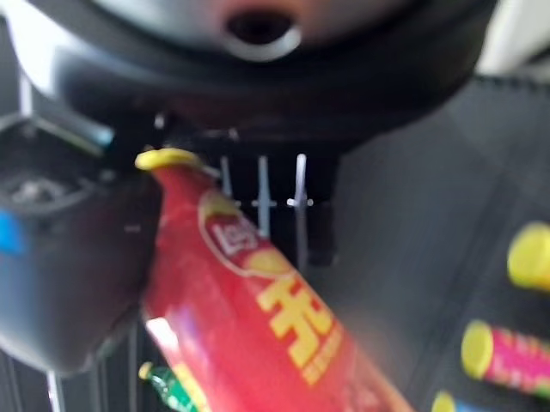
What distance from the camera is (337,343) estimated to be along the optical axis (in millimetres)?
85

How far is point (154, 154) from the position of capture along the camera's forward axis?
97 millimetres

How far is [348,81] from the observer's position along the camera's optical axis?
0.165 feet

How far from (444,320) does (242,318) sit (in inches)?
20.89

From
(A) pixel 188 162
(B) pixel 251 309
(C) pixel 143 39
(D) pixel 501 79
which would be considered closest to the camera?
(C) pixel 143 39

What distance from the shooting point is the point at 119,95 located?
5.1 centimetres

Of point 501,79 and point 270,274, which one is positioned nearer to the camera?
point 270,274

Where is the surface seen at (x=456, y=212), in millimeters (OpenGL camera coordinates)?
(306, 4, -435)

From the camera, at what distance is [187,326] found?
0.078 m

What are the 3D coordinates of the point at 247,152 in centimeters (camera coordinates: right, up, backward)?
(-0.9, 2.2, -9.0)

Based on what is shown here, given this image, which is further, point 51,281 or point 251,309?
point 251,309

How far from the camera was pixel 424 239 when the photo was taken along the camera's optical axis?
0.464 m

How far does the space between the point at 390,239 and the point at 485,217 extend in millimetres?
146

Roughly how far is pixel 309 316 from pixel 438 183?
0.452 m

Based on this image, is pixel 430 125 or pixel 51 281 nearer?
pixel 51 281

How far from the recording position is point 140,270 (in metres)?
0.076

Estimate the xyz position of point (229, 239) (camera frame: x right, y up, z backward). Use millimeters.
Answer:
(-16, -8, -89)

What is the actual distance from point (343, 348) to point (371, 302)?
0.487m

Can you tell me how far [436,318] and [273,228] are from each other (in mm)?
506

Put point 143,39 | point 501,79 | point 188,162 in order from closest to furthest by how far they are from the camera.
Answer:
1. point 143,39
2. point 188,162
3. point 501,79

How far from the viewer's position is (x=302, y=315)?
84mm

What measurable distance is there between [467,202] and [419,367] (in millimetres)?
330

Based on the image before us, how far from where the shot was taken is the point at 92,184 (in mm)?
59
